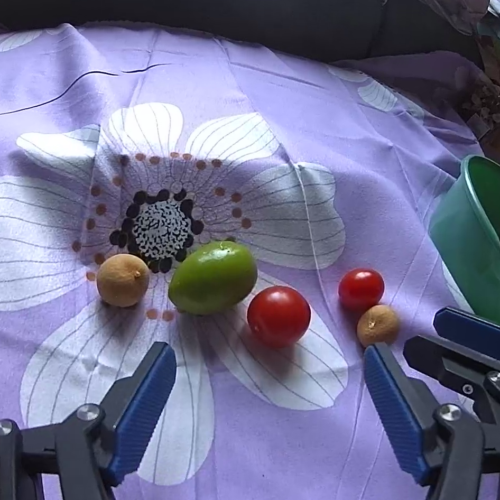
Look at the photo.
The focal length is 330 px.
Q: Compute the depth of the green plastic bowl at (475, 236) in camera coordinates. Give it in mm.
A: About 186 millimeters.
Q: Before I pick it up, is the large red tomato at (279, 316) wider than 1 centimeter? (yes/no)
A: yes
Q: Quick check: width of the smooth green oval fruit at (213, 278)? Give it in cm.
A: Something like 4.5 centimeters.
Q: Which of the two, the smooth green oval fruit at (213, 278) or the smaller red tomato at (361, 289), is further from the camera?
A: The smaller red tomato.
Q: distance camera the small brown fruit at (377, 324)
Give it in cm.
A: Estimated at 17.4 centimeters.
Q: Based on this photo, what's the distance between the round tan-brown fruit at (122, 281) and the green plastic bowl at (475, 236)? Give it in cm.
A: My estimate is 21.0 centimeters.
